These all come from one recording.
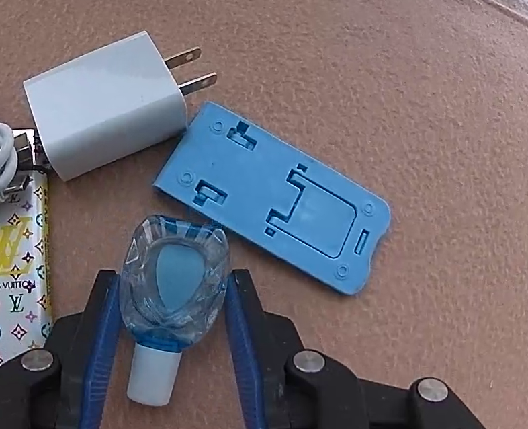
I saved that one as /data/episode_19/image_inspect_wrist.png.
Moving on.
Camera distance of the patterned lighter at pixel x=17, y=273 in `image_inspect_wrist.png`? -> Approx. 10.8 centimeters
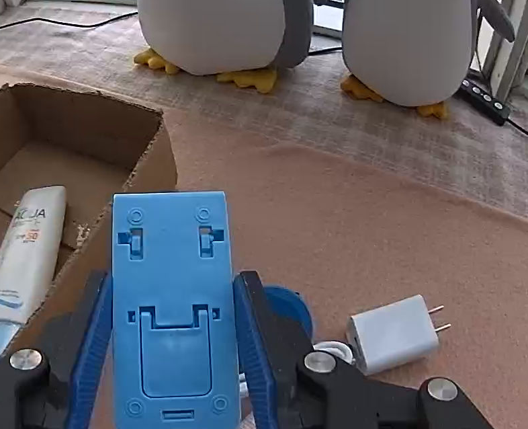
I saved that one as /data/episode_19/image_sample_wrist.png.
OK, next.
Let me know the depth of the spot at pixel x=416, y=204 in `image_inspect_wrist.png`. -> Approx. 15.3 centimeters
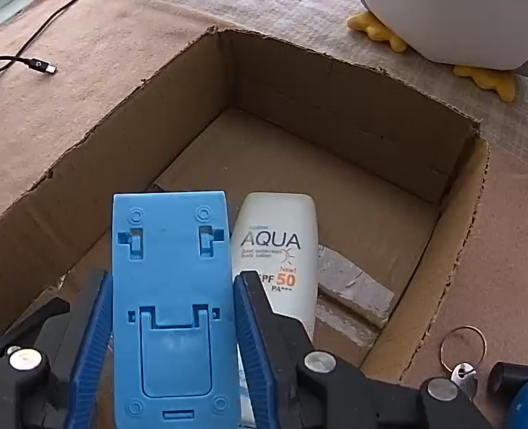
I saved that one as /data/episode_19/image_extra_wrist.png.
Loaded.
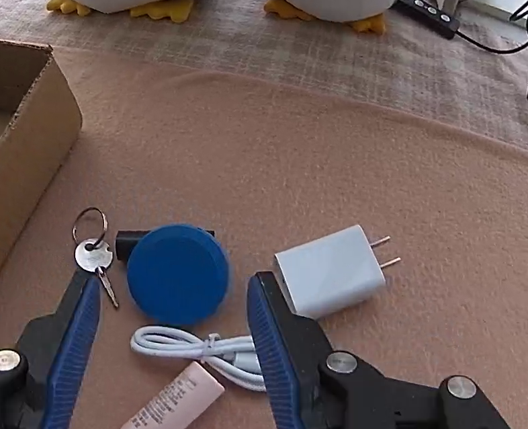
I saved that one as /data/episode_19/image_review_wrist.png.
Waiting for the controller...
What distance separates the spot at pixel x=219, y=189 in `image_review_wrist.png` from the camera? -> Approx. 24.1 centimeters
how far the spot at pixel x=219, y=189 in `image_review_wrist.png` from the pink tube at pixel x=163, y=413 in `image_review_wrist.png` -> Approx. 12.9 centimeters
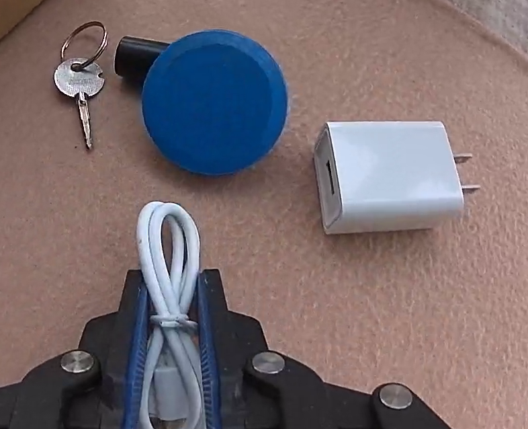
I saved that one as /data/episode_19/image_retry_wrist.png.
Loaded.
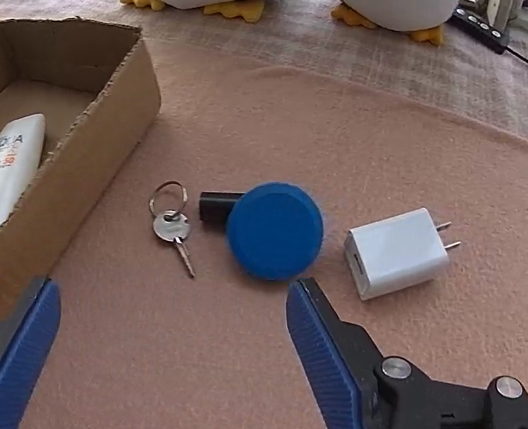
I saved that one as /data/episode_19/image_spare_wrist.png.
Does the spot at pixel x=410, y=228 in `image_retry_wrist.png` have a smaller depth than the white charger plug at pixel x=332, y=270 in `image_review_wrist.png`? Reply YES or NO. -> YES
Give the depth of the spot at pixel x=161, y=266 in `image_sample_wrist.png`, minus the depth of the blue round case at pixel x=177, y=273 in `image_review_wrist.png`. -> -7.2 centimeters
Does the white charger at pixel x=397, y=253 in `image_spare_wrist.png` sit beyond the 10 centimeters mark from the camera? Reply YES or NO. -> YES
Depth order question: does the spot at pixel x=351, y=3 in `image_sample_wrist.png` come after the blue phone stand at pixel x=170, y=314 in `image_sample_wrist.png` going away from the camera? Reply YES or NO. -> YES
